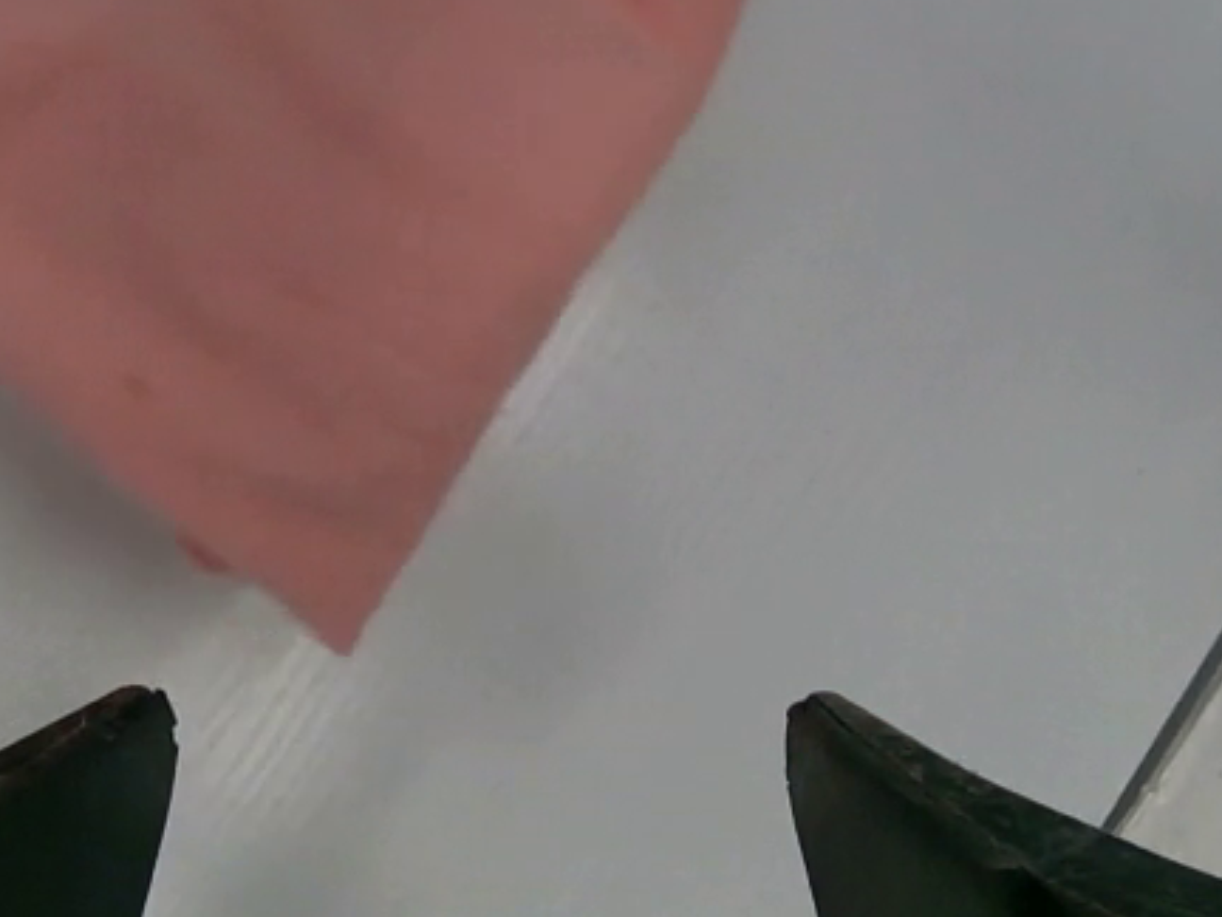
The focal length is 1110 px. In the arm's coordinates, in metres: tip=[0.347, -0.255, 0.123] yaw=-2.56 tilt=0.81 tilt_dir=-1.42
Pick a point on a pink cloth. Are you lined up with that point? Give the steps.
Pink cloth: pixel (241, 171)
Going straight down, the gripper lands at: (355, 618)
Error right in the image ≈ -0.020 m
Error up in the image ≈ 0.078 m
Image right, in the arm's axes = (cos(yaw), sin(yaw)) = (cos(-2.56), sin(-2.56)) = (-0.836, -0.549)
Image up, in the arm's axes = (-sin(yaw), cos(yaw)) = (0.549, -0.836)
Move = error right · image right + error up · image up = -0.020 · (-0.836, -0.549) + 0.078 · (0.549, -0.836) = (0.060, -0.054) m
Goal = tip + move = (0.347, -0.255) + (0.060, -0.054) = (0.407, -0.309) m
Distance to move = √(0.060² + (-0.054)²) = 0.081 m
Lined up (within 0.02 m)? 0.081 ≥ 0.02, so no
